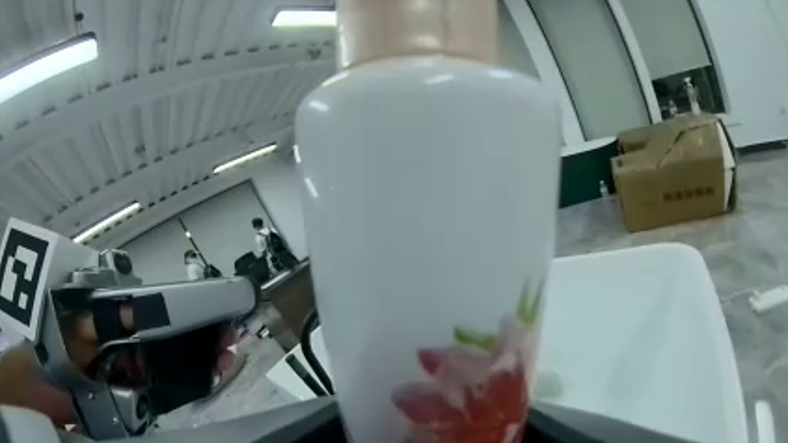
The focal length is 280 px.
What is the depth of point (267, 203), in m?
6.063
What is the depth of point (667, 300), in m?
0.710
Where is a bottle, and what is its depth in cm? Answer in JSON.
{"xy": [429, 149], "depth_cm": 5.9}
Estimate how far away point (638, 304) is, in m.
0.795
